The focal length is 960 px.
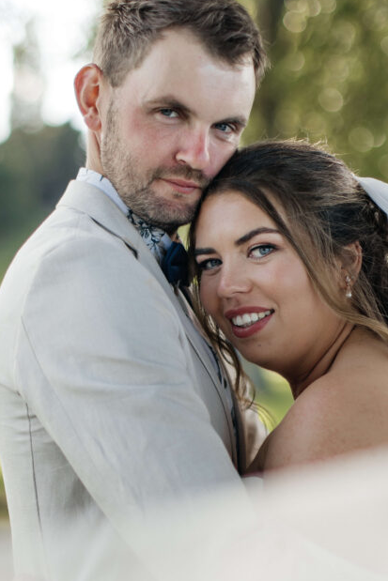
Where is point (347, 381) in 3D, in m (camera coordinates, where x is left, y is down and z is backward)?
(-0.38, 0.23, -2.39)

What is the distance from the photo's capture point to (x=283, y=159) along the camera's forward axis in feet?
8.64

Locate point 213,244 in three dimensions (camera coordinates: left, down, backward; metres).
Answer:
(-0.05, -0.12, -2.58)

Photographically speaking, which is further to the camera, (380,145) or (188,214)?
(380,145)

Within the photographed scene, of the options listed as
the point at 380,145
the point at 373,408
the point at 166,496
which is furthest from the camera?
the point at 380,145

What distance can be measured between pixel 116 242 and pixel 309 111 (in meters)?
12.1

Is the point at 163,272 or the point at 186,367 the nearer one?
the point at 186,367

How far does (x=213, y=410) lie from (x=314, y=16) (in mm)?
11945

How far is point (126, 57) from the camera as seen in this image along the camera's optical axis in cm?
254

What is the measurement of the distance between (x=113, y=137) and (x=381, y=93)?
37.9 ft

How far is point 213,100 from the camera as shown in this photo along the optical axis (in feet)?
8.27

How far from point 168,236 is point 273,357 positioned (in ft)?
1.45

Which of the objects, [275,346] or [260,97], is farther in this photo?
[260,97]

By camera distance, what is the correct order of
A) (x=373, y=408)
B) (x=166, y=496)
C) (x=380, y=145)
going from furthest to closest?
1. (x=380, y=145)
2. (x=373, y=408)
3. (x=166, y=496)

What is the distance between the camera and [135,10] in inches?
98.9

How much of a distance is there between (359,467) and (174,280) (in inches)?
27.3

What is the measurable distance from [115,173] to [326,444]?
2.98 feet

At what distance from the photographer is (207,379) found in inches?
92.9

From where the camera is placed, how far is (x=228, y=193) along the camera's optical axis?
2.58 m

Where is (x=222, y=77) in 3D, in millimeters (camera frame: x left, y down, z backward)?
(-73, -554, -2527)

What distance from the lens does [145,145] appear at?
2.52m

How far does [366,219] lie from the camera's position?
9.17 ft

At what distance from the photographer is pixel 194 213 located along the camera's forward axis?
2640 mm
